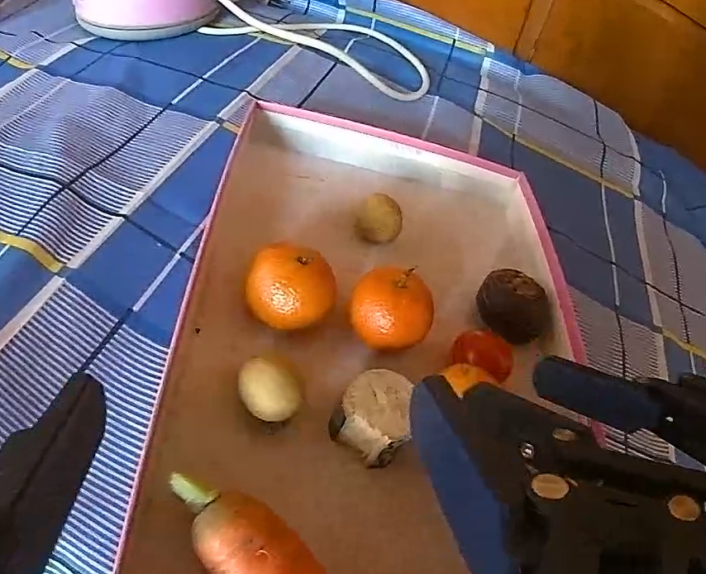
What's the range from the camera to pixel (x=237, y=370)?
I'd say 8 inches.
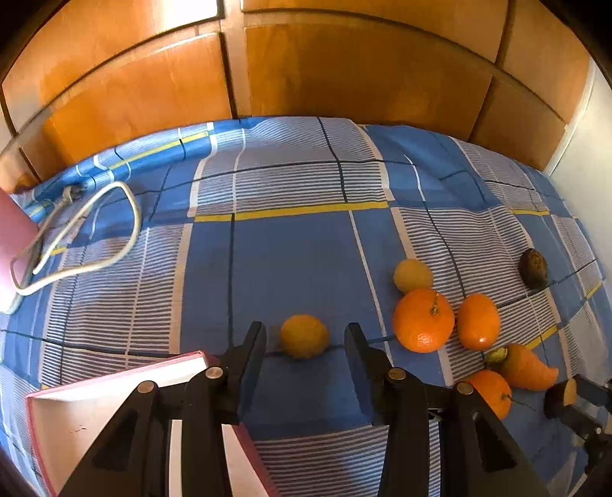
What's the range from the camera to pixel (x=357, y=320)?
I'd say 6 inches.
